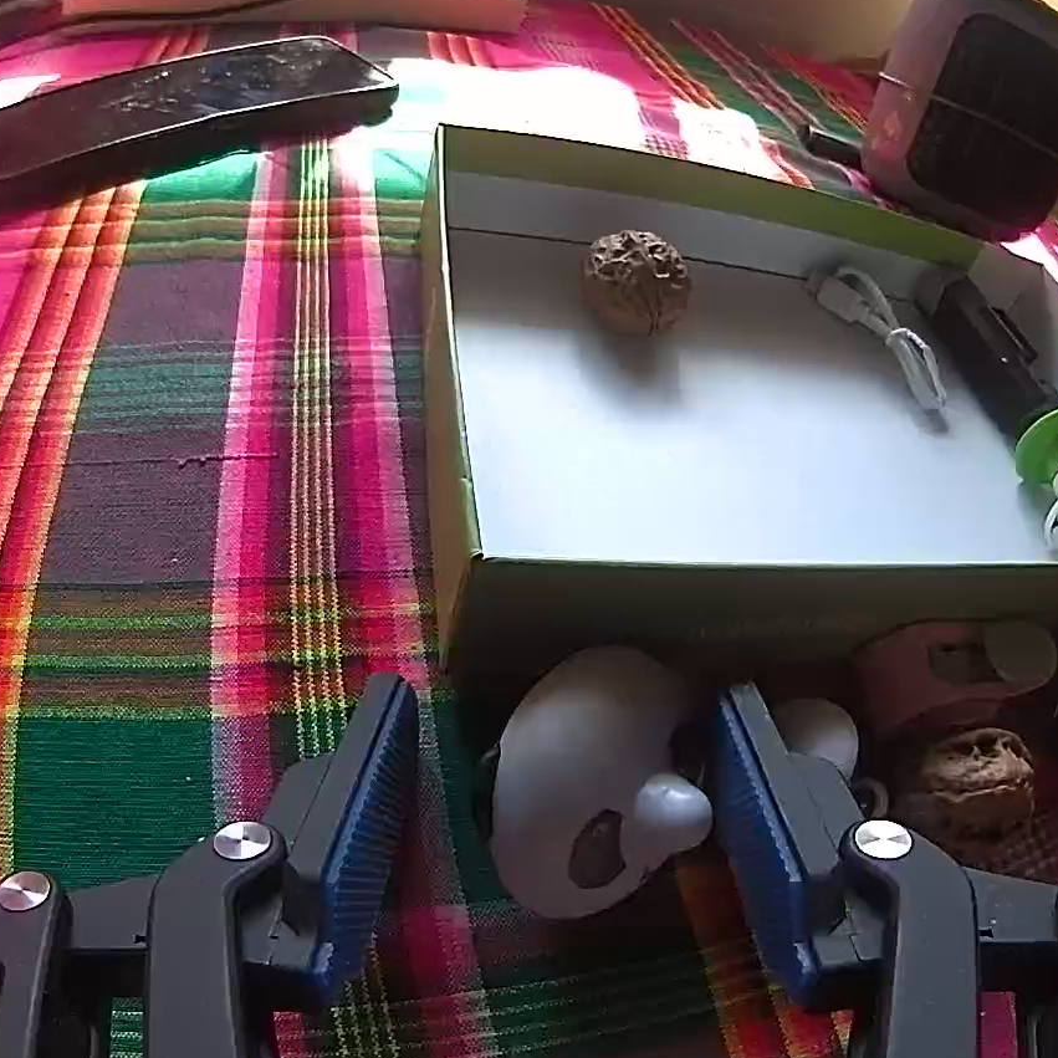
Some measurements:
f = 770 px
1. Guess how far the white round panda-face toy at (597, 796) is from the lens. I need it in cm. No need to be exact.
The white round panda-face toy at (597, 796) sits about 10 centimetres away.
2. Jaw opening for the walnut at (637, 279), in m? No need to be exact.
The walnut at (637, 279): about 0.03 metres.
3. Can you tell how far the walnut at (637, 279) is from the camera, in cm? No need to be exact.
Roughly 19 centimetres from the viewpoint.
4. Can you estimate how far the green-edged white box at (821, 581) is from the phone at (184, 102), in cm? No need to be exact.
That's roughly 26 centimetres.
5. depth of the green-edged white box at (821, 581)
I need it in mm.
Looks like 119 millimetres.
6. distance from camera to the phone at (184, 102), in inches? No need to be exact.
It's about 9 inches away.
